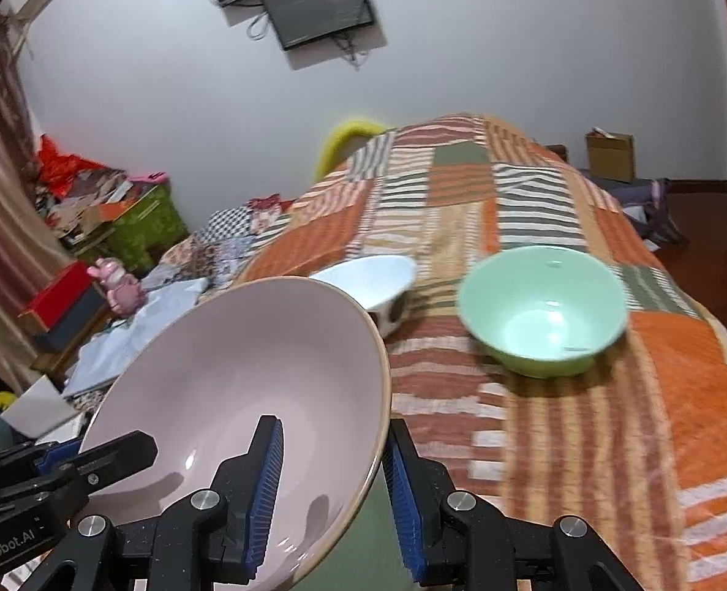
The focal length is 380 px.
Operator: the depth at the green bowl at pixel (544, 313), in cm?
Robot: 32.7 centimetres.
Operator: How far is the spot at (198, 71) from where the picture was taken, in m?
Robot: 1.397 metres.
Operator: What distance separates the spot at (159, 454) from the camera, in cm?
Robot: 15.8 centimetres.
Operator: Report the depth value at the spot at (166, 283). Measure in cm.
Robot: 106.8 centimetres.
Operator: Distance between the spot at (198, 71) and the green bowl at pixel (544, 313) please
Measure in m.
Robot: 1.753 metres.
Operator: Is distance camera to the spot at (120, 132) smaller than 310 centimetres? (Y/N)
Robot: Y.
